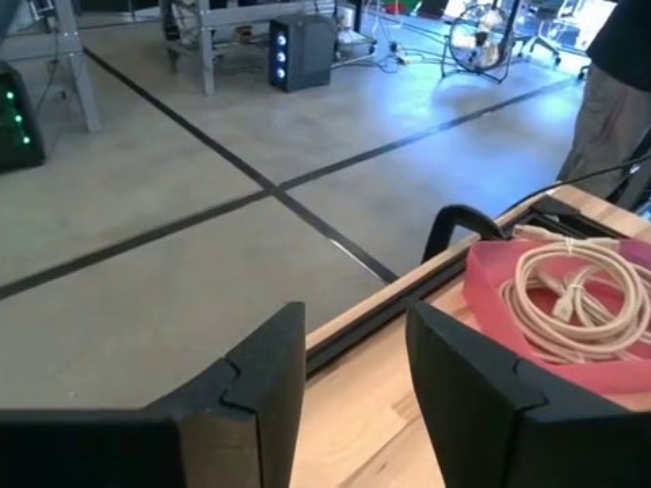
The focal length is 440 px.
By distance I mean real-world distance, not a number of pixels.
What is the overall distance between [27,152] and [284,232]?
5.029 ft

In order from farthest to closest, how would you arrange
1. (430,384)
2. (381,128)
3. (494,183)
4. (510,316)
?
1. (381,128)
2. (494,183)
3. (510,316)
4. (430,384)

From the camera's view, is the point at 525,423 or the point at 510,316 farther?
the point at 510,316

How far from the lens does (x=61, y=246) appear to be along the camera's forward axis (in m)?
1.91

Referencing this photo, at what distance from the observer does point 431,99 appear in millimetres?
3651

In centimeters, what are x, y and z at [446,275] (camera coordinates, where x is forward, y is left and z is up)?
(56.6, -15.5, -4.1)

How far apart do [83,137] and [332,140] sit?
157.8 cm

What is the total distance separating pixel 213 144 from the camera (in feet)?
9.10

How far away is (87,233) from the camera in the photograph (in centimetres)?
198.6

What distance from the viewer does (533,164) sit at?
113.99 inches

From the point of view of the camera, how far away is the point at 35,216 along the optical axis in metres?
2.06

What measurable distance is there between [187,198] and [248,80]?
184.2 cm

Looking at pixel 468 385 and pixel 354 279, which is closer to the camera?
pixel 468 385

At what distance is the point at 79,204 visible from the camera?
2.17 meters

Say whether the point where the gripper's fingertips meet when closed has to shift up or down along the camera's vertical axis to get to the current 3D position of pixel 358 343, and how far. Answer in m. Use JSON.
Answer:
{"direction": "down", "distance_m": 0.090}

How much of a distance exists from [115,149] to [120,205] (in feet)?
2.10

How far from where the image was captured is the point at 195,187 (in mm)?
2353

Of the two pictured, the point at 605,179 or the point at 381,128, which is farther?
the point at 381,128

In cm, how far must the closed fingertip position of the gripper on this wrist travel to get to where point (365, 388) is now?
35.8

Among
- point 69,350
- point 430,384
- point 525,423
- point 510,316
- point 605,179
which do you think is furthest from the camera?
point 605,179

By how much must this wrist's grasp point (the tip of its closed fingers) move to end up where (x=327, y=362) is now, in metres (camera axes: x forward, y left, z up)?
(0.353, 0.006, -0.105)

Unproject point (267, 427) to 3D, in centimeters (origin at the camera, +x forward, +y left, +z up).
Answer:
(6.3, 0.8, -2.7)

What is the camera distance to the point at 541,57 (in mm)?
4746

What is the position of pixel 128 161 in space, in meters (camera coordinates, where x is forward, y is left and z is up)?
(2.527, 1.145, 0.476)

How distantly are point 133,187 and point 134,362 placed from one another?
1160 mm

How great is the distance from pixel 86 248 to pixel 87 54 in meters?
2.94

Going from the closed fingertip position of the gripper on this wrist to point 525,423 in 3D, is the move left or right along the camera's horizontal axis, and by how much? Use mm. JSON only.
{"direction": "right", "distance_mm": 17}
